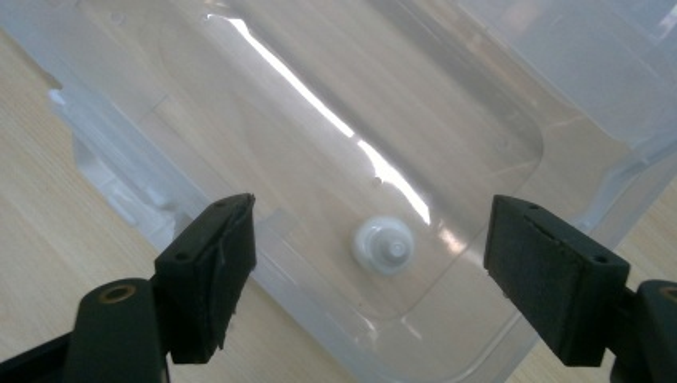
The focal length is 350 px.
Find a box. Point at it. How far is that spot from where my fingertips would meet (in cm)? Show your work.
Where the fingertips would meet: pixel (365, 211), depth: about 11.2 cm
Box: pixel (384, 110), depth: about 23.3 cm
Ahead = object depth - fingertip depth = 23.3 - 11.2 = 12.1 cm
Right of the fingertips: about 2.2 cm
Down from the fingertips: about -6.1 cm
Straight-line distance = sqrt(ahead^2 + right^2 + down^2) = sqrt(12.1^2 + 2.2^2 + (-6.1)^2) = 13.7 cm
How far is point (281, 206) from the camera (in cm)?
22.5
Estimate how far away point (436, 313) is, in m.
0.22
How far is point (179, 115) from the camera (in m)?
0.23
